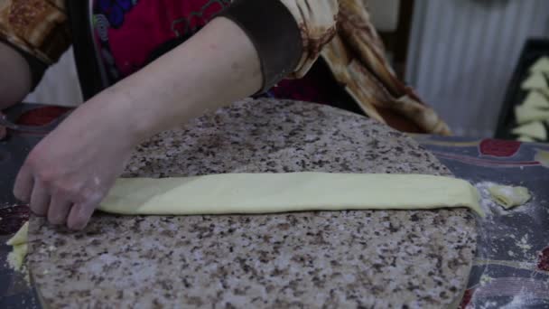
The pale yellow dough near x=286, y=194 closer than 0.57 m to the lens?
nope
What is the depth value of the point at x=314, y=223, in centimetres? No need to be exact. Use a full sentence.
The depth of the point at x=314, y=223 is 81 cm.
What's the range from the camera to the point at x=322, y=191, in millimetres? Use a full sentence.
Measured from the camera, the point at x=322, y=191 is 842 mm away.
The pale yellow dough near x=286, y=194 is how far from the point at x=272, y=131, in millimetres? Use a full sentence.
From the point at x=272, y=131 to the pale yellow dough near x=286, y=194 it is 160 mm.
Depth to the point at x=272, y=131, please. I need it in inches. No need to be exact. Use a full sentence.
The point at x=272, y=131 appears at a camera distance of 39 in.
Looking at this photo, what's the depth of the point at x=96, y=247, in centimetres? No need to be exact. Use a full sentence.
From the lens, the point at x=96, y=247 is about 78 cm away.
